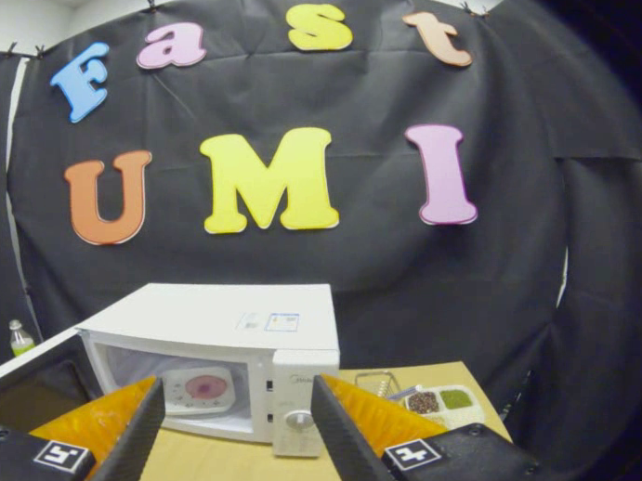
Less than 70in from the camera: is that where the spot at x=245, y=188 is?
Yes.
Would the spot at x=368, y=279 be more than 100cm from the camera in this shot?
No.
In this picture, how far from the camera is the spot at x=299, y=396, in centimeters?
34.2cm.
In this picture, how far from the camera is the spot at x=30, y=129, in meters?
0.594m.
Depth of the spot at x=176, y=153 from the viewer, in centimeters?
72.1cm.
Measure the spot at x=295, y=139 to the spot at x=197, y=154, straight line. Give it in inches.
10.8in.
